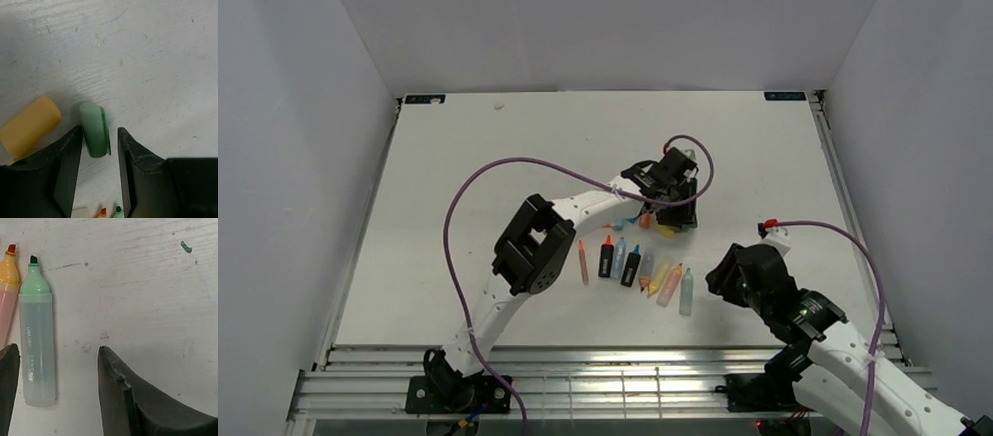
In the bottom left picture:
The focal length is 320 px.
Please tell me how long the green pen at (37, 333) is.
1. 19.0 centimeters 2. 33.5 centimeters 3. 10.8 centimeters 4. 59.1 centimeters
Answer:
3
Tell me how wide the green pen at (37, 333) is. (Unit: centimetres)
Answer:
2.3 centimeters.
